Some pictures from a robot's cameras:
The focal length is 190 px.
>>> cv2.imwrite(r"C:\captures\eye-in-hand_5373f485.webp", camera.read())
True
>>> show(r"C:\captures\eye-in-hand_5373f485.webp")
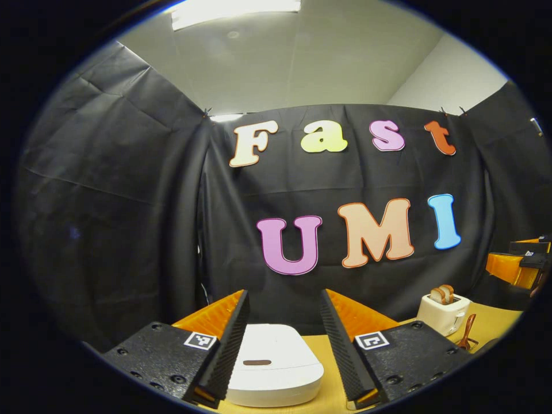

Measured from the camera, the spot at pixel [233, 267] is 78.8 cm away.
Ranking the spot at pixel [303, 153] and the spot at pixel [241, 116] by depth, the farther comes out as the spot at pixel [241, 116].
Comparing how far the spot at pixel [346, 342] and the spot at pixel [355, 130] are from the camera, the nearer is the spot at pixel [346, 342].
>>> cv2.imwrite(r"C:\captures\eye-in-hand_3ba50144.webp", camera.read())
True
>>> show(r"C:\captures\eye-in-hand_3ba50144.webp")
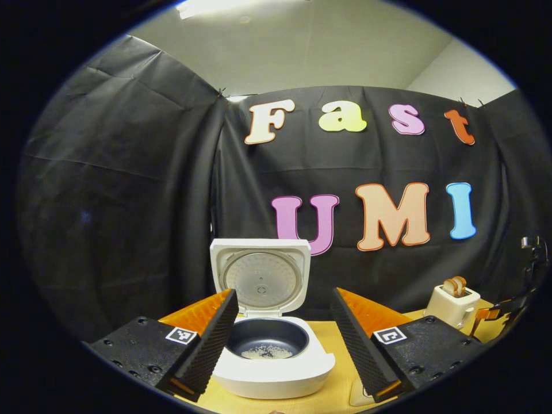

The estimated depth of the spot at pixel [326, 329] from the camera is 50.4 cm.
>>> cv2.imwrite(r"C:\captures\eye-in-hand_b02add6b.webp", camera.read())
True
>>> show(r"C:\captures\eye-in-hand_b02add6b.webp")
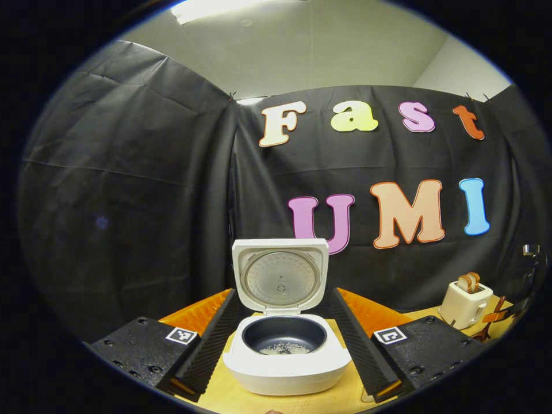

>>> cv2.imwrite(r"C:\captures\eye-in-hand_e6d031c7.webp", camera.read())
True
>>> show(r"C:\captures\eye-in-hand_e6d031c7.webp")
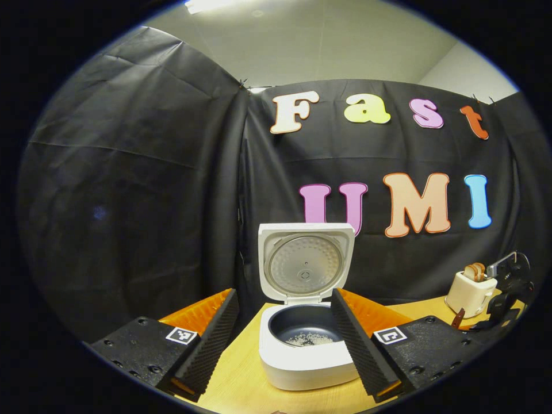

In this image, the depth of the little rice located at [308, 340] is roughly 37.1 cm.
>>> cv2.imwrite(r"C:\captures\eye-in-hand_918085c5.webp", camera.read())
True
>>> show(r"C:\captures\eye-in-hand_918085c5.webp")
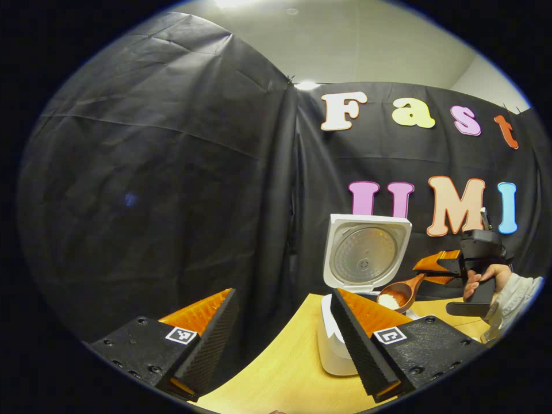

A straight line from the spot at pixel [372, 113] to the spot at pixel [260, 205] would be 79.3 cm long.
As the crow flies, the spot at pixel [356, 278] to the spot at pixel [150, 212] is 56.6 cm.
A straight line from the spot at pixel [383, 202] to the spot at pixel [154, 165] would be 85.5 cm long.
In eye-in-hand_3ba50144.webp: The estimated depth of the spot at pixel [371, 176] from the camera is 66.6 cm.
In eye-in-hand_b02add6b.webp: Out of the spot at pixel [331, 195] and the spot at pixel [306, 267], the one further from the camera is the spot at pixel [331, 195].
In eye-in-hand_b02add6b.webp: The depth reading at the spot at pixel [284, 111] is 92.0 cm.
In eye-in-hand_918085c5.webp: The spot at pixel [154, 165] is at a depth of 31.3 cm.
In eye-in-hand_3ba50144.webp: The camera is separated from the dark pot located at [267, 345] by 38.1 cm.
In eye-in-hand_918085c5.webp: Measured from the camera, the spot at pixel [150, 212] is 31.9 cm away.
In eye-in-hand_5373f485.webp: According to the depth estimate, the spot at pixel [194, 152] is 89.1 cm from the camera.
